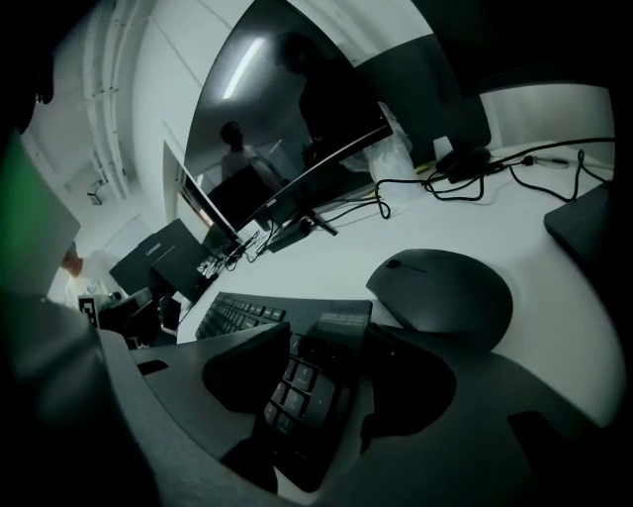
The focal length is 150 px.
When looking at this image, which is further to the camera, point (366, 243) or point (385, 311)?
point (366, 243)

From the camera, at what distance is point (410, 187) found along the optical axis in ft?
0.658

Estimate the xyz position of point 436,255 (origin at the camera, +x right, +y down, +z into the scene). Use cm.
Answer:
(8.0, 0.3, 9.1)

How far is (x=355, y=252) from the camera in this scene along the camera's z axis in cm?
20.4

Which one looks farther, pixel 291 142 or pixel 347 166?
pixel 347 166

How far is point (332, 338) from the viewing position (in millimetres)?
97

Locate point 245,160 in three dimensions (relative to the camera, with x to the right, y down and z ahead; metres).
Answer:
(-0.187, -0.220, 0.304)

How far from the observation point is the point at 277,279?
0.918 ft

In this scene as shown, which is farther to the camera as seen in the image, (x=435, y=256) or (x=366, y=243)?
(x=366, y=243)

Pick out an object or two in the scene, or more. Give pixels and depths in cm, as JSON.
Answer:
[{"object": "end keys", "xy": [296, 381], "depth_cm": 8.8}, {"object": "mouse", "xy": [446, 292], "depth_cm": 6.9}]

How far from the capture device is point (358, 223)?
25.7cm

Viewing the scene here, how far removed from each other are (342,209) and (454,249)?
25.7cm

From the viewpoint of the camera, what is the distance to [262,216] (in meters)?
0.557

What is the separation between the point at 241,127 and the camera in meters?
0.242

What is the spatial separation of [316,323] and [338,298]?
57 millimetres

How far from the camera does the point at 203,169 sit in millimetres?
385

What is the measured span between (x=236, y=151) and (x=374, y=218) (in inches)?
13.93

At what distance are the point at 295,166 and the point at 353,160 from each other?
0.117 metres
